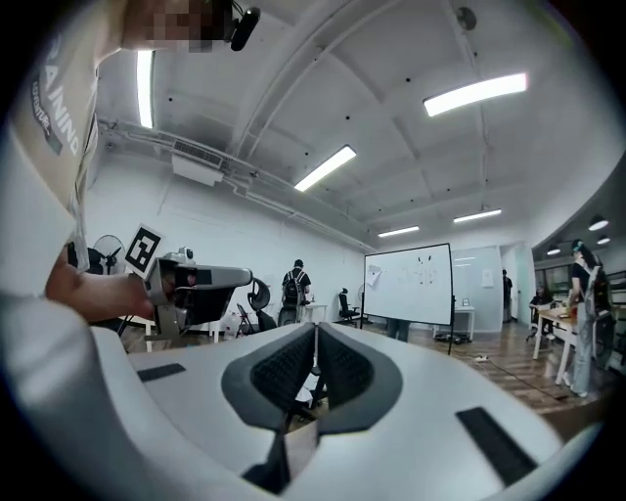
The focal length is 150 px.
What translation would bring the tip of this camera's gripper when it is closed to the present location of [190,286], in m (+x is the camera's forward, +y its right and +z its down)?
(0.056, -0.167, -0.006)

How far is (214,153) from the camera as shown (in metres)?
1.872

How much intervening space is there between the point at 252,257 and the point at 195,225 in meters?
1.324

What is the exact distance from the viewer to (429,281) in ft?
4.664

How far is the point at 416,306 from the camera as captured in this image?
1486 mm

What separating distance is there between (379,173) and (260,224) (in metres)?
2.933

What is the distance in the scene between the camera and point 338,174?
3.185 metres

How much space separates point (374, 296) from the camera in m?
1.976

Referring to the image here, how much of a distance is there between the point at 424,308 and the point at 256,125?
3504mm

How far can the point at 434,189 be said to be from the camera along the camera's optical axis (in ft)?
10.028

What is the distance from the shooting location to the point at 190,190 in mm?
2292

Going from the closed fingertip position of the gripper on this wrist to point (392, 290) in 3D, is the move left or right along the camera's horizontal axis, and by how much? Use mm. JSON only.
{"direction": "right", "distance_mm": 981}

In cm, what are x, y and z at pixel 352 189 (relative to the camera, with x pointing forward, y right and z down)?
(366.8, 91.6, -164.4)

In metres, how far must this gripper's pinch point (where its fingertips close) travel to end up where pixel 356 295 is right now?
5.325

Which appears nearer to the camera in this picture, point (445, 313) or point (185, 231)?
point (445, 313)

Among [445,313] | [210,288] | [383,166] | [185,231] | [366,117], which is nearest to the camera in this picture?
[210,288]

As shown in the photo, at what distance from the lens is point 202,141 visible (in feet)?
6.489

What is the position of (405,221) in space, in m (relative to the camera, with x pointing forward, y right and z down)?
(4.537, 2.965, -1.023)

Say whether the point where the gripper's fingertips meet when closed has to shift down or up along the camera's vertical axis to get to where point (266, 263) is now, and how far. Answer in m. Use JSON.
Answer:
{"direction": "down", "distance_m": 0.212}

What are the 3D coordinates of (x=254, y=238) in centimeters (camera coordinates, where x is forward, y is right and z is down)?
(308.3, -137.8, -29.6)

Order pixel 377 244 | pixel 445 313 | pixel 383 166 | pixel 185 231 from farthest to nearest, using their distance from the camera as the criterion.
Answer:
pixel 377 244 > pixel 383 166 > pixel 185 231 > pixel 445 313

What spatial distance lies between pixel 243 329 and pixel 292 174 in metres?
3.338

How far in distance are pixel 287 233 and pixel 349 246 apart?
8.196ft

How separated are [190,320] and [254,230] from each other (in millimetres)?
3228

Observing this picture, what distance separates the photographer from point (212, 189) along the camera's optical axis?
2598 mm

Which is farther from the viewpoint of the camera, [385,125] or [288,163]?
[288,163]

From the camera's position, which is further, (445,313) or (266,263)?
(266,263)
